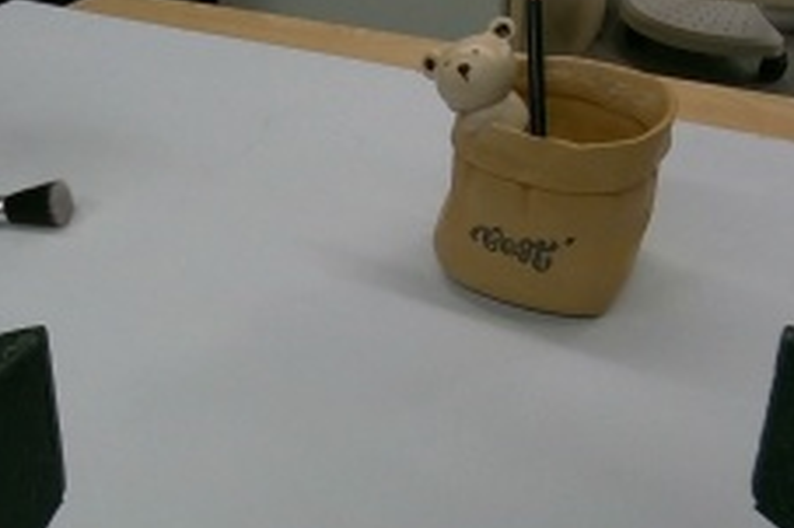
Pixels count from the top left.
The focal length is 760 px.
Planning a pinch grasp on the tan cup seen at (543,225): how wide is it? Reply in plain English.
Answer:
In reality, the tan cup seen at (543,225) is 72 millimetres wide.
